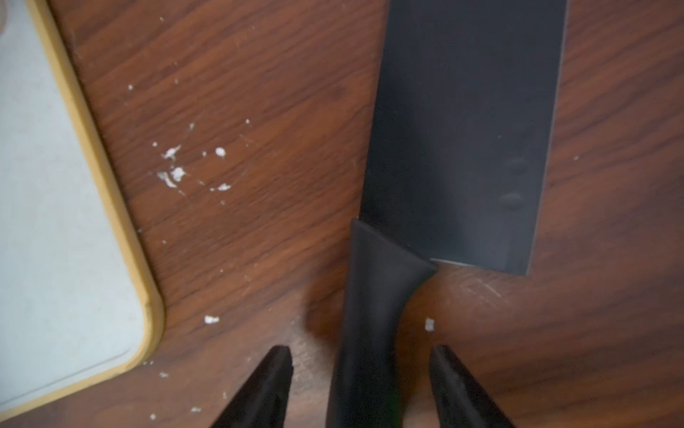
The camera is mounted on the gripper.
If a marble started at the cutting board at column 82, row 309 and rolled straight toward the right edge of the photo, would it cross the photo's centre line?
yes
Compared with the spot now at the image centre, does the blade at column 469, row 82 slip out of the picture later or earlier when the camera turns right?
later
